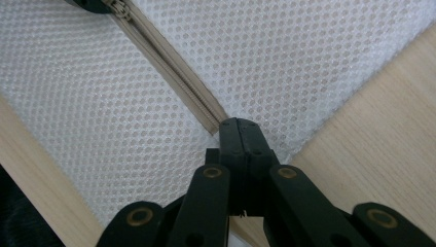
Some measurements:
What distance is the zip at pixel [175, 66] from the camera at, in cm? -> 11.8
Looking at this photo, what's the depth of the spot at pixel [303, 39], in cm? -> 11.3
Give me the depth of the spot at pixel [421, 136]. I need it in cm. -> 10.9
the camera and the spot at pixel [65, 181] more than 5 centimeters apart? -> Yes
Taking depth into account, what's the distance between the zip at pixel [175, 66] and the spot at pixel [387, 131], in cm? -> 11.2
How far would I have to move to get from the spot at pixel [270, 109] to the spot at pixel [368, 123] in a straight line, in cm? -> 4.9
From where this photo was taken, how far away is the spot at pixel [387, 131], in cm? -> 11.0
